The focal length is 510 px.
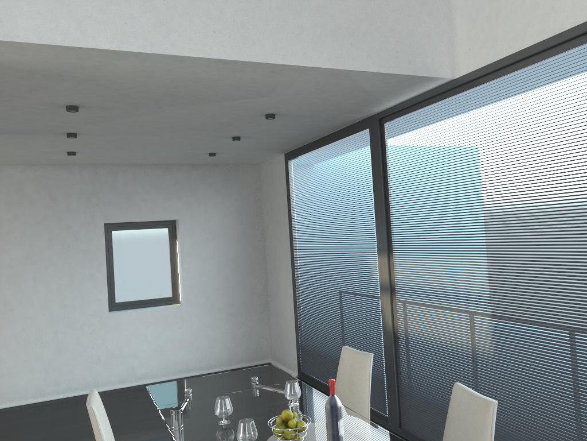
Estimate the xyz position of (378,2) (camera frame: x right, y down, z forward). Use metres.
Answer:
(0.54, -1.38, 3.22)

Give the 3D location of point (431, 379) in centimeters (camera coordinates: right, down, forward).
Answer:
(104, 119, 381)

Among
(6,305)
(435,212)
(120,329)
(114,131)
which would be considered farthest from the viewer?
(120,329)

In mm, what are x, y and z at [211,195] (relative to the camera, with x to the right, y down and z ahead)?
(-1087, -329, 6717)

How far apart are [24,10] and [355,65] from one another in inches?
70.9

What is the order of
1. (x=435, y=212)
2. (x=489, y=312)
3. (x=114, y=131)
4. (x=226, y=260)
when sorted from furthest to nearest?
(x=226, y=260), (x=114, y=131), (x=435, y=212), (x=489, y=312)

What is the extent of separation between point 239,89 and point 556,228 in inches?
83.2

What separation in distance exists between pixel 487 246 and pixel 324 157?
2345 mm

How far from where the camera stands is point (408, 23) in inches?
130

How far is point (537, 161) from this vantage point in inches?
114

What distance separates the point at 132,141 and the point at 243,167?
2216mm

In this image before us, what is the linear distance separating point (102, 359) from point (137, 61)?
4.43 metres

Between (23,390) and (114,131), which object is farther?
(23,390)

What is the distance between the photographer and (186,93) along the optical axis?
3404 millimetres

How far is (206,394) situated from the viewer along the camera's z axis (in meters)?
3.24

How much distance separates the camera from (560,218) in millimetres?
2789

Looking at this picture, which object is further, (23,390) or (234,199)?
(234,199)

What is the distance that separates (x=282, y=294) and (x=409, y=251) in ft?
8.89

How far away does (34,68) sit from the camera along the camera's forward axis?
2.74 m

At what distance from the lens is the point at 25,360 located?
5.75 meters

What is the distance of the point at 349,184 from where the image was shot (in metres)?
4.83

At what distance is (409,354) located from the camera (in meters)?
4.06

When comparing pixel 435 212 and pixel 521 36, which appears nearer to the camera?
pixel 521 36
